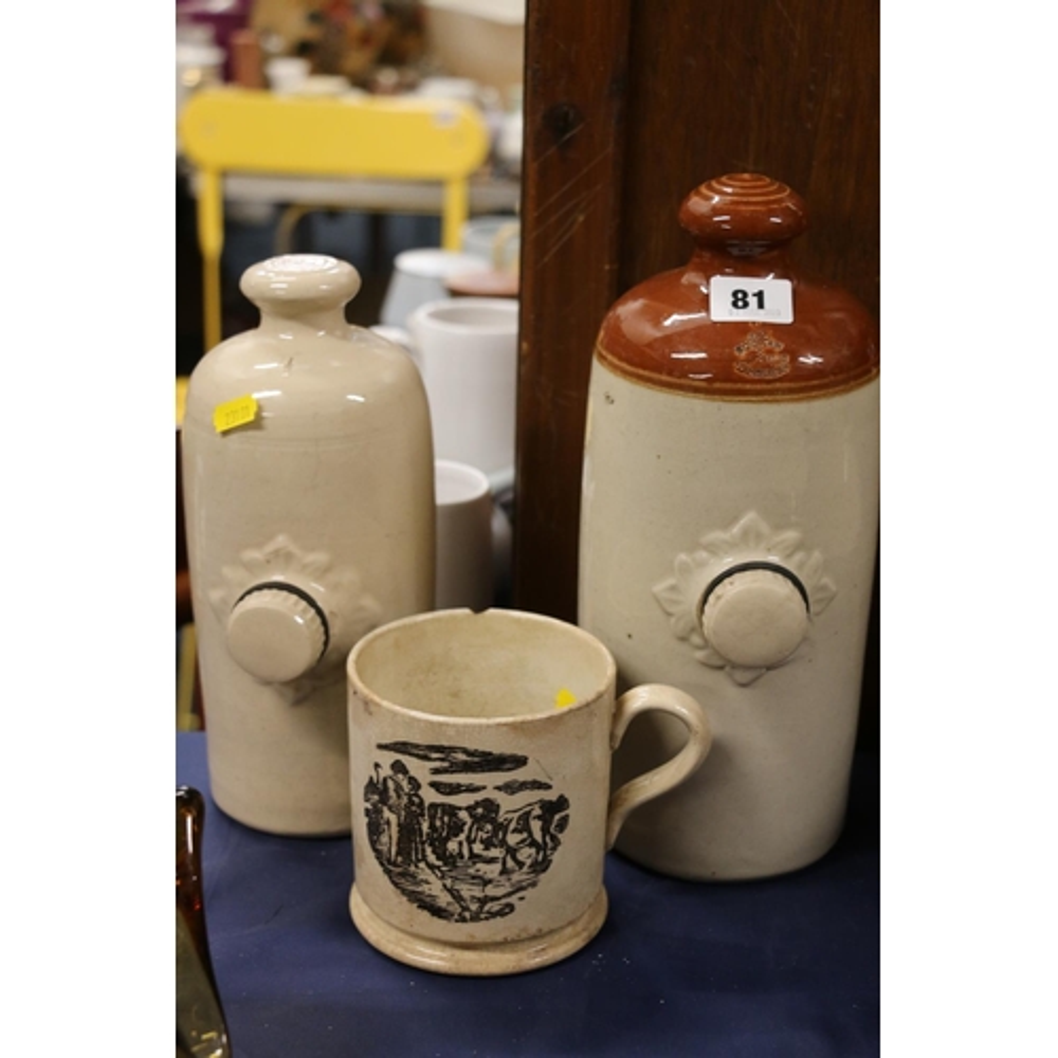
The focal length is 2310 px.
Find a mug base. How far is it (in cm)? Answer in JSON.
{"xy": [479, 951], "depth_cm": 89.4}
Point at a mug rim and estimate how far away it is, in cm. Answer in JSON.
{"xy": [481, 720], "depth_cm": 84.9}
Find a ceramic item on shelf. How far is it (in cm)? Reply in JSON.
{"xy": [737, 530], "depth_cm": 89.8}
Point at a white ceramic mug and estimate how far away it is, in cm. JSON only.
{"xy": [491, 788], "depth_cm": 85.7}
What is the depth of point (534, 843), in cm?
87.5
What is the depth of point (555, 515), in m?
1.044
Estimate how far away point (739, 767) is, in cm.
94.0
